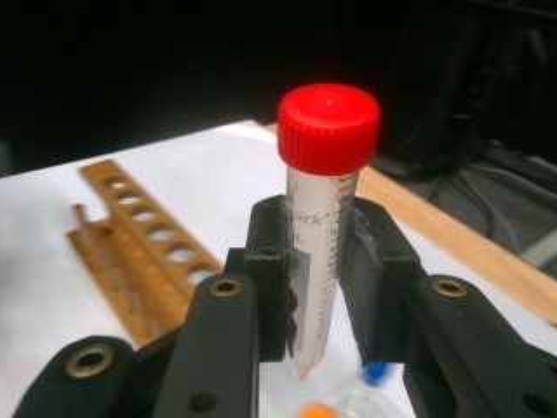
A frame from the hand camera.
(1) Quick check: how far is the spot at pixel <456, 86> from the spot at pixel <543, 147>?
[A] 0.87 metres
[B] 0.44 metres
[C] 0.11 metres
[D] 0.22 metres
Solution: [A]
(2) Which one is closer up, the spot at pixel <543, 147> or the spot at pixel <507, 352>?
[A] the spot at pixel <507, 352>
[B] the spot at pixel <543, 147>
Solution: [A]
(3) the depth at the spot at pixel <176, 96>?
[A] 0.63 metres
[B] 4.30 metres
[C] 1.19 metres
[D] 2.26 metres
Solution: [C]
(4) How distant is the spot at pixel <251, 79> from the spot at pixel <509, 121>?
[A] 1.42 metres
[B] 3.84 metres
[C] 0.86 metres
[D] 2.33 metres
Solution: [A]
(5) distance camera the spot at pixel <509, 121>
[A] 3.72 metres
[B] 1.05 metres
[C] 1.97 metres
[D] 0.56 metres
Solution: [C]
